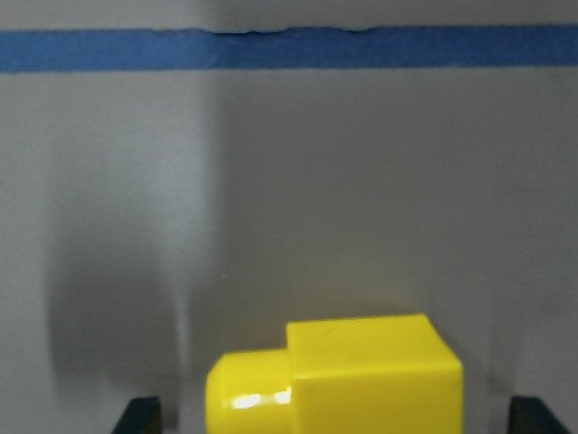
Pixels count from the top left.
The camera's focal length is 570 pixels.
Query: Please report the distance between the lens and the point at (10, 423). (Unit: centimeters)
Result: 15.7
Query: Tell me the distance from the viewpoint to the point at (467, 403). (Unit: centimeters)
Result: 16.2
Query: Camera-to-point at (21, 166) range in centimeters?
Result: 14.5
